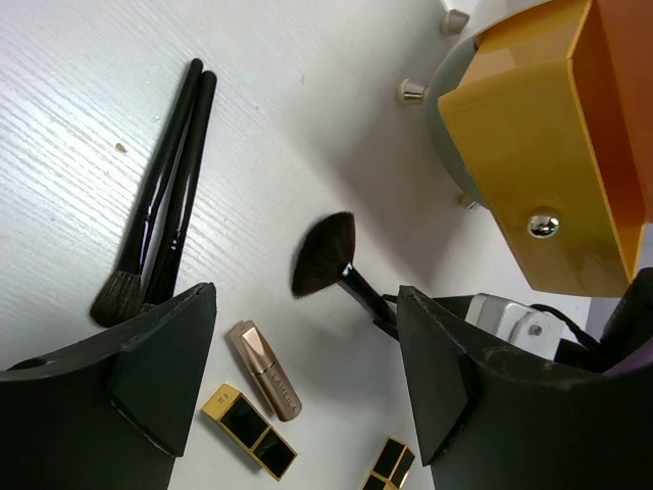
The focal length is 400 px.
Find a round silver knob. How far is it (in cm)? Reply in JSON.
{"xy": [541, 224], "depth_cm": 28.7}
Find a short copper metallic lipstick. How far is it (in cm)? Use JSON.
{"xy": [266, 371], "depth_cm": 27.7}
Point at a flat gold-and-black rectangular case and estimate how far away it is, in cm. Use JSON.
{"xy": [250, 434], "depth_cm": 26.3}
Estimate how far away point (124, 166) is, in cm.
23.1
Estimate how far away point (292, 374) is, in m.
0.31
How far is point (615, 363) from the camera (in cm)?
24.8
